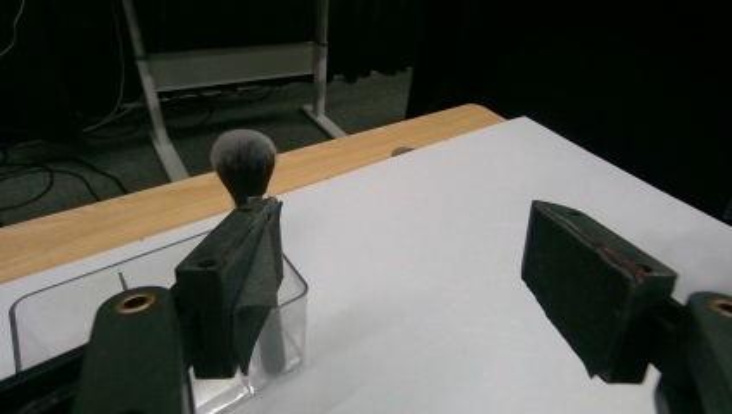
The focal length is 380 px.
What is the distance between pixel <166, 54> and the brush near <246, 161>, measured point to point? Answer: ~1549 mm
Determine whether pixel <166, 54> or the box near <52, 316> is closer to the camera. Answer: That would be the box near <52, 316>.
Tell me if pixel <634, 223> is farther away than the brush near <246, 161>. Answer: Yep.
Quick one: pixel <37, 47> or pixel <649, 247>, which is farther out from the camera? Answer: Pixel <37, 47>.
how far away is pixel <37, 47> from the box near <52, 316> Answer: ~1394 mm
